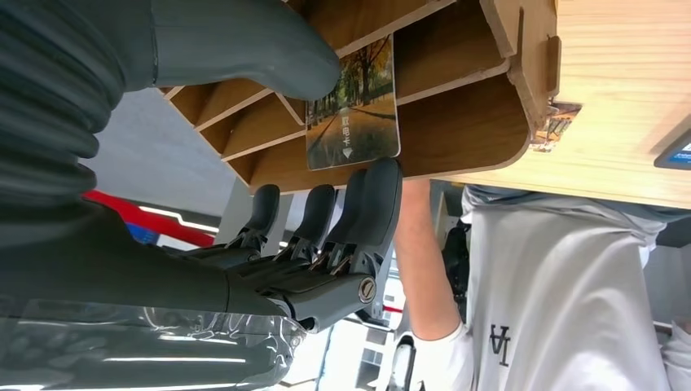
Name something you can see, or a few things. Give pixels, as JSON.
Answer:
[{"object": "box", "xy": [456, 98]}, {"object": "card", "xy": [353, 106]}]

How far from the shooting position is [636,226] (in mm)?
524

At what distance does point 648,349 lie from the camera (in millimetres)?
462
